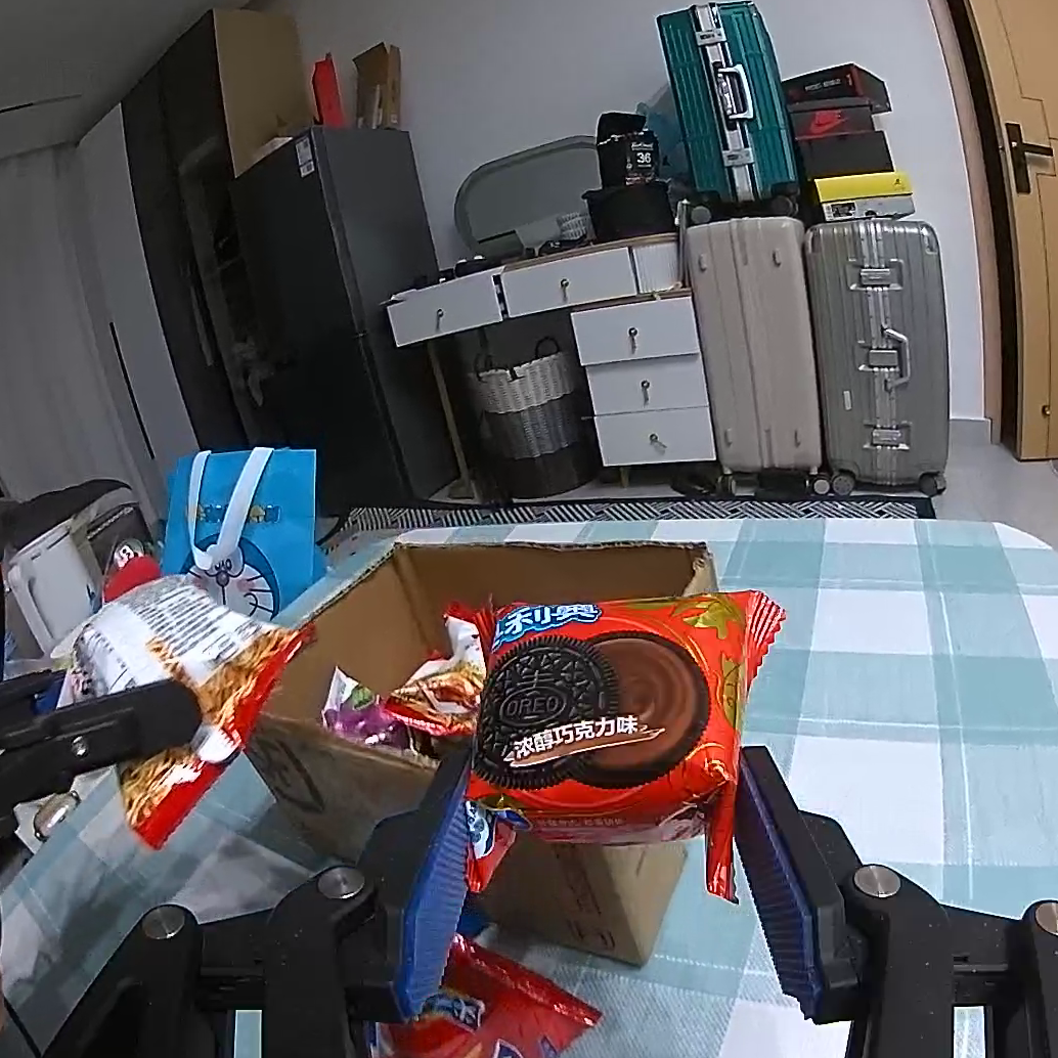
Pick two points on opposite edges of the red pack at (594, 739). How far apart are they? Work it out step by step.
Physical size ≈ 4.7 cm
Edge pixels: (476, 735), (738, 745)
Size in pixels = √((738 - 476)² + (745 - 735)²) = 262 px
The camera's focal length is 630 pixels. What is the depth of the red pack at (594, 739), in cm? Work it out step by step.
Distance = focal length · physical size / size in pixels = 630 · 4.7 / 262 = 11.3 cm
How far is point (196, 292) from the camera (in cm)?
223.2
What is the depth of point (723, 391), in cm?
176.1
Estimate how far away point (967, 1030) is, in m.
0.173
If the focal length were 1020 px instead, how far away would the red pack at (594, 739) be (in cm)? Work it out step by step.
Distance = focal length · physical size / size in pixels = 1020 · 4.7 / 262 = 18.3 cm
